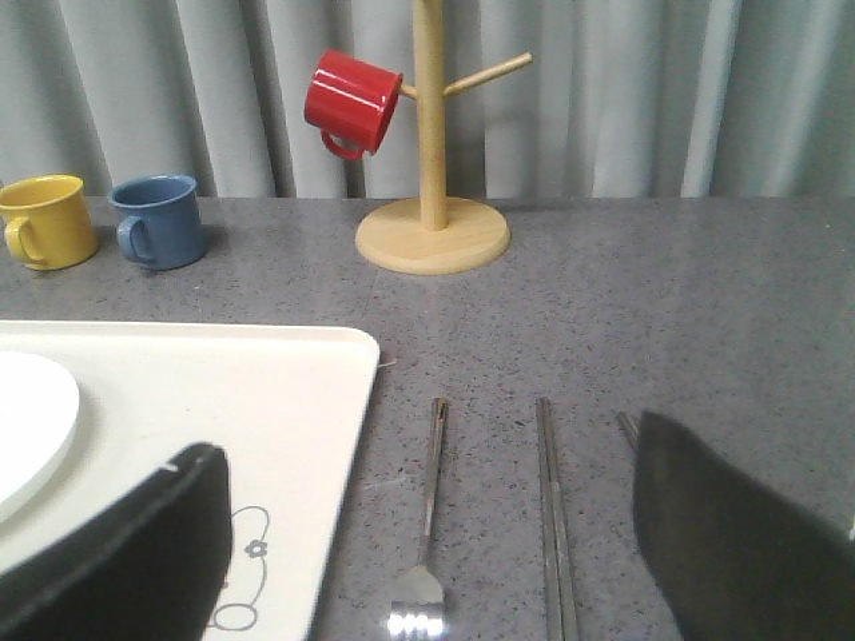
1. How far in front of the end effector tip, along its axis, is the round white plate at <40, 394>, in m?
0.293
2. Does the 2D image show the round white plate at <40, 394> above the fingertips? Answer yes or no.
Yes
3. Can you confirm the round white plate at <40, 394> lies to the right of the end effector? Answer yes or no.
No
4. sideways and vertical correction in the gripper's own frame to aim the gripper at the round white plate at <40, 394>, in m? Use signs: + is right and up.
(-0.260, -0.140)
